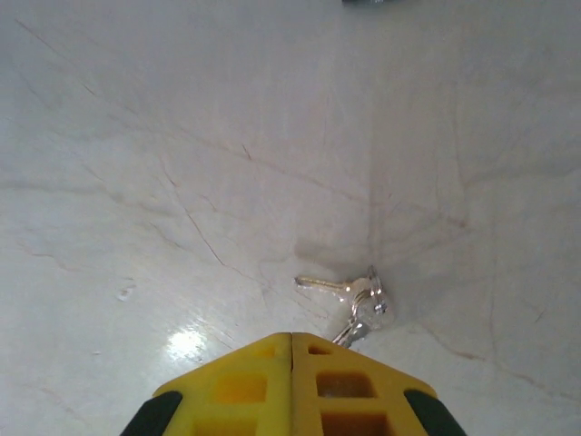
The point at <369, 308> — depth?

Roughly 0.153 m.

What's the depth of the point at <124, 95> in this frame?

It's about 0.177 m away.

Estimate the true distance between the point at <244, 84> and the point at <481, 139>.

I get 0.105 m.

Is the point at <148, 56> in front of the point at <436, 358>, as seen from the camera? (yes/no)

no

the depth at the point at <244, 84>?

Roughly 0.165 m from the viewpoint.

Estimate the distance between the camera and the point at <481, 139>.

It's about 0.144 m away.

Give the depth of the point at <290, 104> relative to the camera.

0.160 m from the camera.

